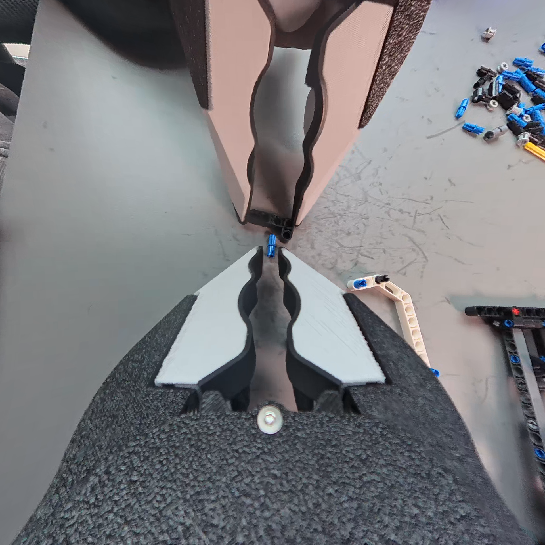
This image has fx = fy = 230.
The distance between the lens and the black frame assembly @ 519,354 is 159 millimeters.
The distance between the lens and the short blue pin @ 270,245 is 152 millimeters.
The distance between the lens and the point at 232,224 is 156 millimeters.
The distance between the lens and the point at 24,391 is 125 millimeters.
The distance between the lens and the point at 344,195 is 171 millimeters.
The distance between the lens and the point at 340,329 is 79 millimeters.
